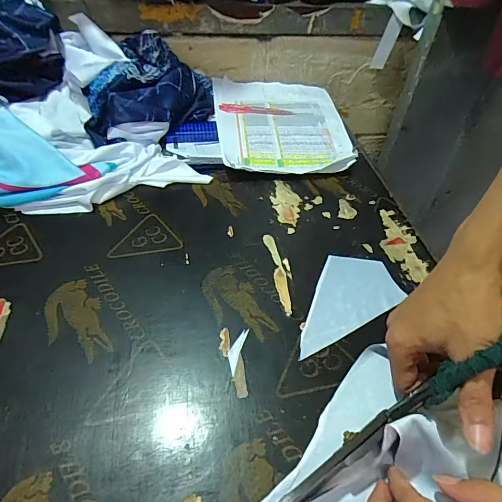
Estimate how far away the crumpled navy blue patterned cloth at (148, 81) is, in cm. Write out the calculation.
Edge pixels: (83, 89), (212, 89)
Real size ≈ 21.8 cm
Size in pixels = 212 - 83 = 129 px
Focal length ≈ 370 px
Depth = focal length * real size / size in pixels = 370 * 21.8 / 129 = 62.5 cm
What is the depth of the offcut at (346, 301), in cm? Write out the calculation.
Edge pixels: (299, 359), (407, 294)
Real size ≈ 14.2 cm
Size in pixels = sqrt((407 - 299)^2 + (359 - 294)^2) = 126 px
Depth = focal length * real size / size in pixels = 370 * 14.2 / 126 = 41.7 cm
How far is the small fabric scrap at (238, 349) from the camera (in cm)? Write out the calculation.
Edge pixels: (248, 328), (231, 376)
Real size ≈ 5.1 cm
Size in pixels = sqrt((248 - 231)^2 + (376 - 328)^2) = 51 px
Depth = focal length * real size / size in pixels = 370 * 5.1 / 51 = 37.0 cm
